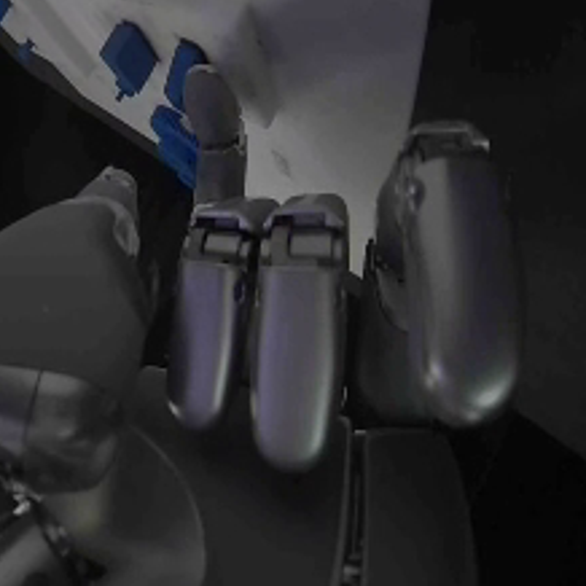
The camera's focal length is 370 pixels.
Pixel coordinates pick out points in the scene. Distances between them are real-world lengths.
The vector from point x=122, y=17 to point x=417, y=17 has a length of 12 cm.
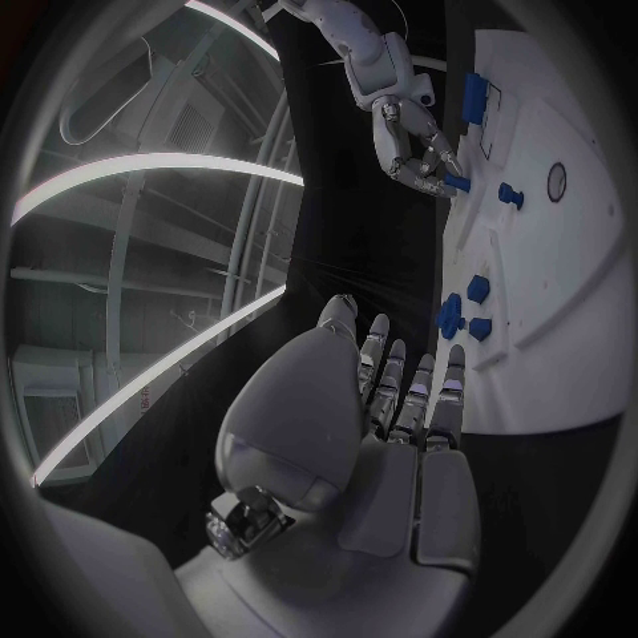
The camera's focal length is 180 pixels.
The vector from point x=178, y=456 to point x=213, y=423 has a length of 21 cm.
